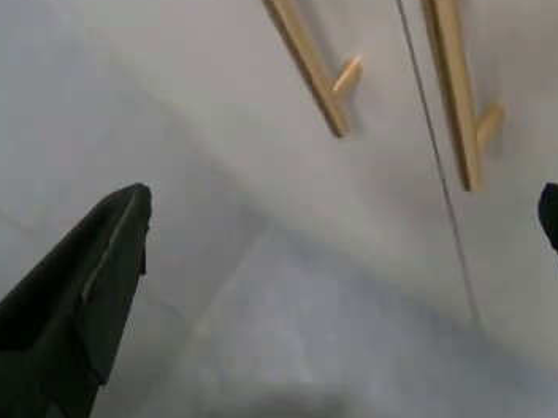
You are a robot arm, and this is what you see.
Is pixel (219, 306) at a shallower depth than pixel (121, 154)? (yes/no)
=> no
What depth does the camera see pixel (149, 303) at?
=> 796 mm
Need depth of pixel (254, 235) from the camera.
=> 885 mm
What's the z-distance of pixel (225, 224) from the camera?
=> 830 mm
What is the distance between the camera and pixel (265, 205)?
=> 819 mm
